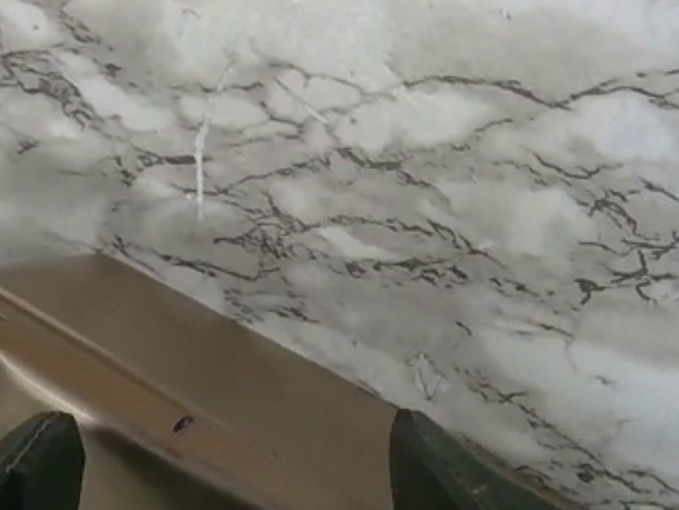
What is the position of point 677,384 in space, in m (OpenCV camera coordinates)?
(0.074, 0.029, 0.187)

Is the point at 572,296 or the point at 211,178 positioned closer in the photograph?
the point at 572,296

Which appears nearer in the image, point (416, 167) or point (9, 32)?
point (416, 167)

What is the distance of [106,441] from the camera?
155 millimetres

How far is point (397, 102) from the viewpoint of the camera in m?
0.201

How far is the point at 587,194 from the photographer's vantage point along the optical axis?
0.623 feet

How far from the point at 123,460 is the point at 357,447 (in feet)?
0.169

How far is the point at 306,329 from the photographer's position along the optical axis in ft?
0.701

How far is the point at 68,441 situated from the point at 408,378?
9.8 centimetres

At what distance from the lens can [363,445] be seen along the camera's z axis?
18.0 centimetres

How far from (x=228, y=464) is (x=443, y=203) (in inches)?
3.26

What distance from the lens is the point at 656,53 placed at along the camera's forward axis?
0.601ft

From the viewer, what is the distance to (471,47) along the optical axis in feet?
0.639

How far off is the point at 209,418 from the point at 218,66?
9.5 cm

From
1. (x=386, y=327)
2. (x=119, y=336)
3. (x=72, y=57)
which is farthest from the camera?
(x=72, y=57)

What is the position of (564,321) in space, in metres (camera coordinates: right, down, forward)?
(0.051, 0.015, 0.194)

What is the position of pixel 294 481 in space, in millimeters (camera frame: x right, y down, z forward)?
(-9, 43, 153)

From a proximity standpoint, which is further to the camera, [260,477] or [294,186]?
[294,186]

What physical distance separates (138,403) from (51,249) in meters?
0.091

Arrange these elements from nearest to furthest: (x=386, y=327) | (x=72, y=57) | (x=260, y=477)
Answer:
(x=260, y=477)
(x=386, y=327)
(x=72, y=57)

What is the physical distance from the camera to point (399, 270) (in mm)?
205

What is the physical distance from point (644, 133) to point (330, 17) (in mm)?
77

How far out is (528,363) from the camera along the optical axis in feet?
0.646
